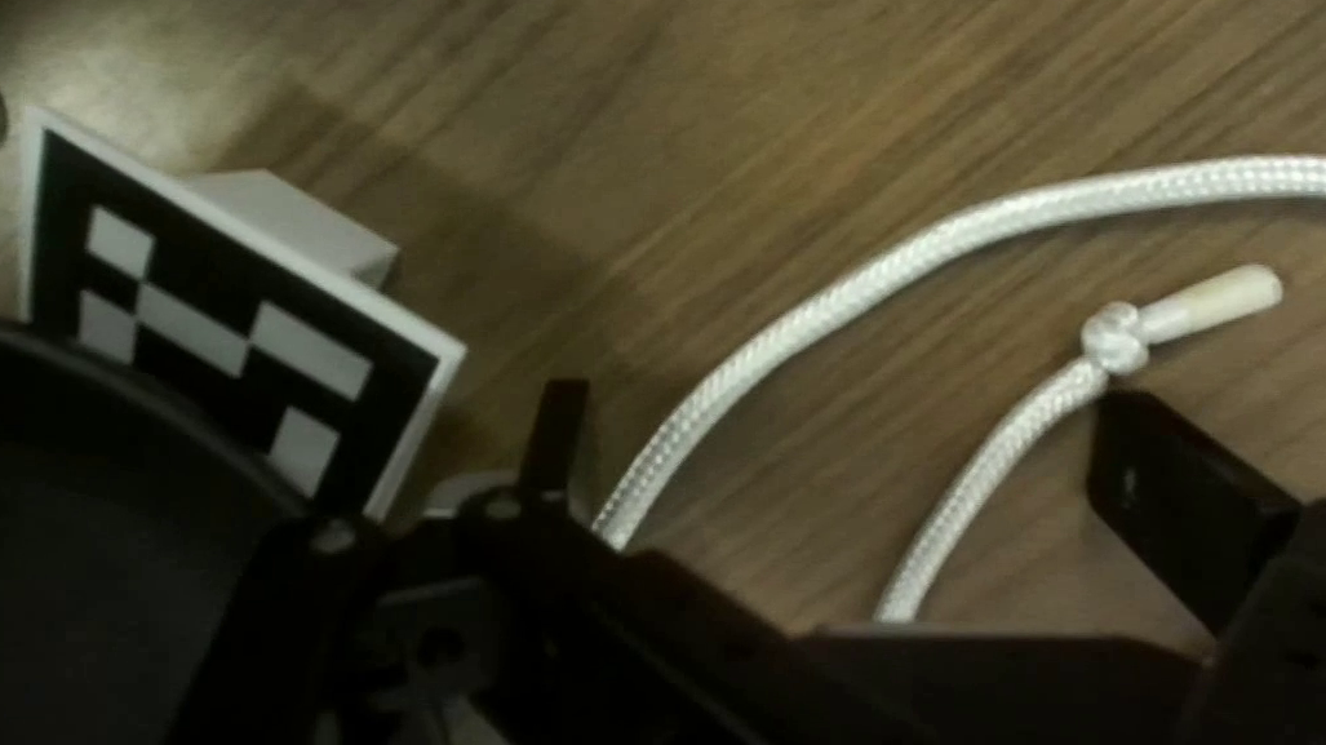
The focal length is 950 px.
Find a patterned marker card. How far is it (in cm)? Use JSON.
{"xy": [163, 282], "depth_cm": 13.7}
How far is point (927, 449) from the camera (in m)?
0.162
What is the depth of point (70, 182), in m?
0.132
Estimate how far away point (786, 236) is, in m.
0.155
